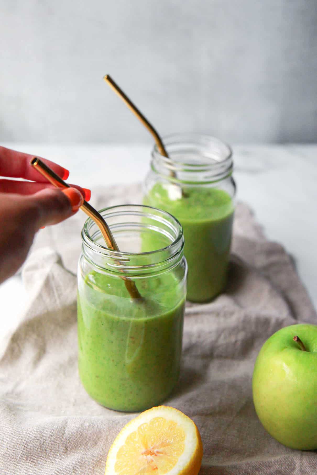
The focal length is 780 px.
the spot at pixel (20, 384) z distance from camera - 22.7 inches
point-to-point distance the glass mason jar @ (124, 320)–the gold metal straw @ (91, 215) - 2.9 inches
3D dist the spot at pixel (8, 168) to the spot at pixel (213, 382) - 8.7 inches
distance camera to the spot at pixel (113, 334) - 20.6 inches
